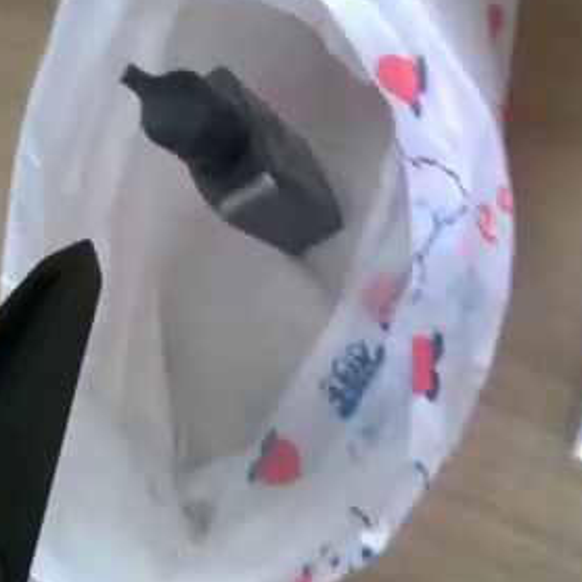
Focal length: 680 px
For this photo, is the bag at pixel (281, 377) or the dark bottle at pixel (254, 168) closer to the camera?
The dark bottle.
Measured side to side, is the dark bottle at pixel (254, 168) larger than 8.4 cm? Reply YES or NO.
NO.
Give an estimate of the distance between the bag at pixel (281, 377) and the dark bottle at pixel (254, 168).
13.1 cm.
